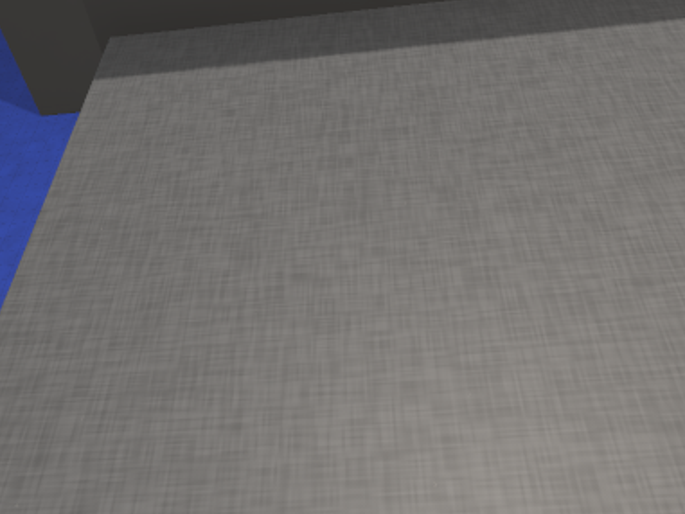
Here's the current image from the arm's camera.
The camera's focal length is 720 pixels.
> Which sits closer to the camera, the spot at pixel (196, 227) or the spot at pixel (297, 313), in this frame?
The spot at pixel (297, 313)
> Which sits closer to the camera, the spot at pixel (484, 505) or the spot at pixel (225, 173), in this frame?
The spot at pixel (484, 505)
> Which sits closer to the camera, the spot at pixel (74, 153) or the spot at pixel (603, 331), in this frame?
The spot at pixel (603, 331)
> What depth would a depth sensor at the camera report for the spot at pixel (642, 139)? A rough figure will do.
Approx. 45 cm
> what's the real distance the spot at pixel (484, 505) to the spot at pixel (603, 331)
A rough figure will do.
Approx. 11 cm
